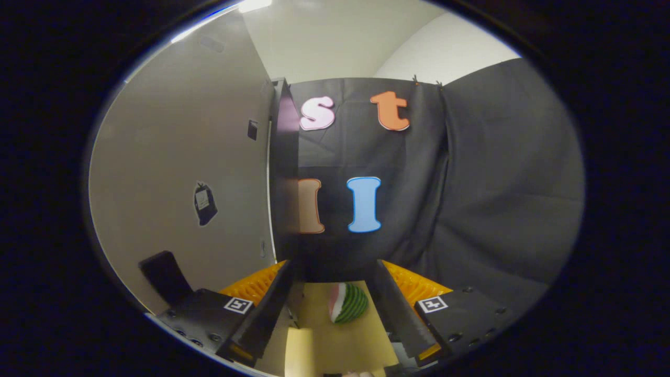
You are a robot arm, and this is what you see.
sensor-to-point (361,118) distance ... 83 centimeters
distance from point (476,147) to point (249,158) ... 91 centimeters
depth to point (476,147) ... 60 centimeters
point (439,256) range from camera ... 81 centimeters
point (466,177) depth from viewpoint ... 68 centimeters
